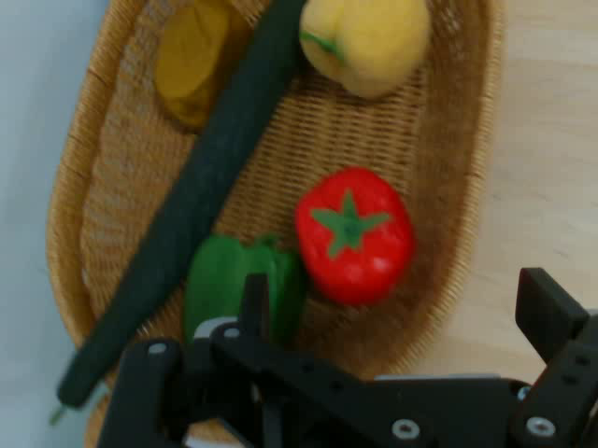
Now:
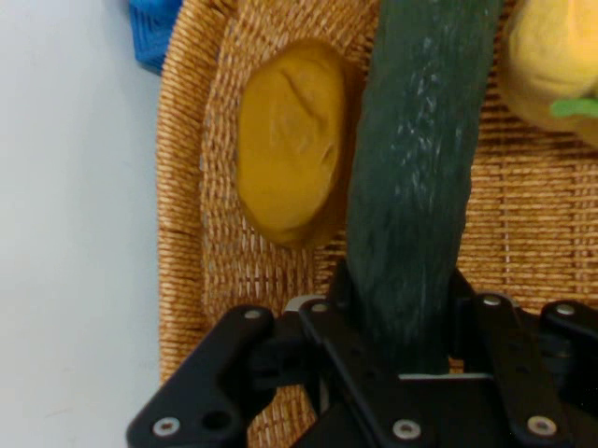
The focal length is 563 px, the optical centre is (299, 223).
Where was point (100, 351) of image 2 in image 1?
[19, 198]
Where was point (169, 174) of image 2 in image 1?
[103, 42]
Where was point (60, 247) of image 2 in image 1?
[13, 114]
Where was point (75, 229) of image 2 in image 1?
[28, 107]
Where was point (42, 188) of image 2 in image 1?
[14, 69]
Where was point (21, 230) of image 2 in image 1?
out of view
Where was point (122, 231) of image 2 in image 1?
[62, 125]
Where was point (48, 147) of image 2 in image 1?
[27, 45]
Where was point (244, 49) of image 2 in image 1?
out of view
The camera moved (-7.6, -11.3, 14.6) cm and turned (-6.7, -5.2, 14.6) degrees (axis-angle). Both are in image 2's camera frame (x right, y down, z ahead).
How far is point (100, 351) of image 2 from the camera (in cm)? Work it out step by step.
Match in image 1: (19, 198)
Lens distortion: small
Corrected for the turn = (19, 198) rotated by (6.7, 5.2, -14.6) degrees = (73, 197)
Disparity in y = 197 - 351 = -154 px
Pixels from centre = 197 - 223 = -26 px
Depth = (focal length × move down - pixels from centre × move ahead) / disparity = (563 × (-11.3) - (-26) × 14.6) / (-154) = (-6361.9 - (-379.6)) / (-154) = -5982.3 / (-154) = 38.8 cm
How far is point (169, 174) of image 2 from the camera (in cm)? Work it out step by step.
Match in image 1: (103, 42)
Lens distortion: small
Corrected for the turn = (103, 42) rotated by (6.7, 5.2, -14.6) degrees = (104, 24)
Disparity in y = 24 - 174 = -150 px
Pixels from centre = 24 - 223 = -199 px
Depth = (focal length × move down - pixels from centre × move ahead) / disparity = (563 × (-11.3) - (-199) × 14.6) / (-150) = (-6361.9 - (-2905.4)) / (-150) = -3456.5 / (-150) = 23.0 cm
